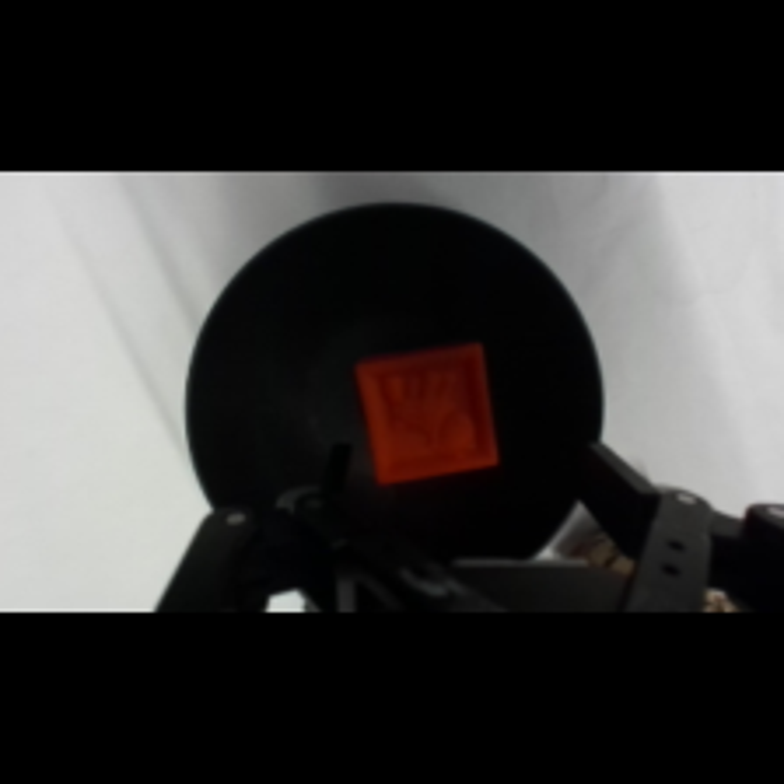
Operator: need width of the small bright red cube
In meters, please.
Robot: 0.057
Operator: How far are the round matte black bowl seen at (x=264, y=351) and the small bright red cube seen at (x=428, y=414) from each other, in meters?
Robot: 0.088
